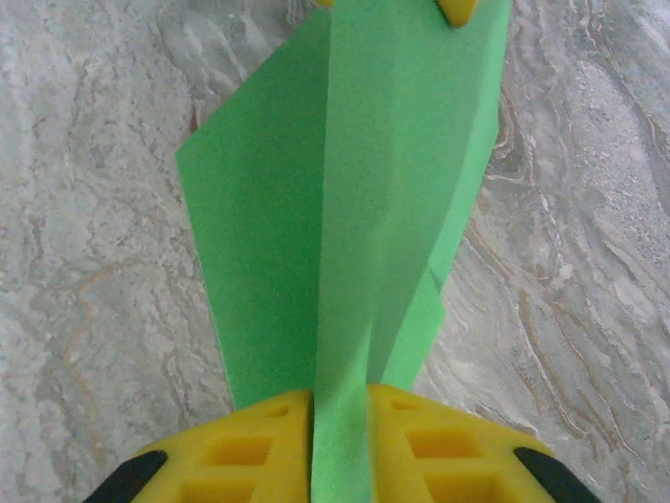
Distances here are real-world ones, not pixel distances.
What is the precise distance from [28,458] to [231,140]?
0.328ft

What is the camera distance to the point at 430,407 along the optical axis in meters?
0.08

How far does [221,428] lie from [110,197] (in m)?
0.08

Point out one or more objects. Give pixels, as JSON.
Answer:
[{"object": "paper", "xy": [344, 209]}]

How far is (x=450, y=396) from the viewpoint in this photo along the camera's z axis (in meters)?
0.13

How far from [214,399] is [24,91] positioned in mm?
105

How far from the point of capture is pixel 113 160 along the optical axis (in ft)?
0.39

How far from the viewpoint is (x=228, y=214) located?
0.12 metres

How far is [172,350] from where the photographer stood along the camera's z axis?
0.349 ft

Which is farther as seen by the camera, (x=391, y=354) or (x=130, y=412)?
(x=391, y=354)

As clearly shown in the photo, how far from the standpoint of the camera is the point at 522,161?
18.4 cm

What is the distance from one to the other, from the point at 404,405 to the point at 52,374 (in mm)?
82

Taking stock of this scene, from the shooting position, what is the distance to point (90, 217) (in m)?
0.11

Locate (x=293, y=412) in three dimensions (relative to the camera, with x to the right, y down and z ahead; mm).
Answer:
(-8, 31, 78)

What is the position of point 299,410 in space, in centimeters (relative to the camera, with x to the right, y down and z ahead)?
(-0.7, 3.0, 7.9)

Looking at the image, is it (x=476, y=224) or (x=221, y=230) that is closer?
(x=221, y=230)

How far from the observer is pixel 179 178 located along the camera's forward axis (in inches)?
4.93

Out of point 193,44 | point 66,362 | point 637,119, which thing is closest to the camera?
point 66,362
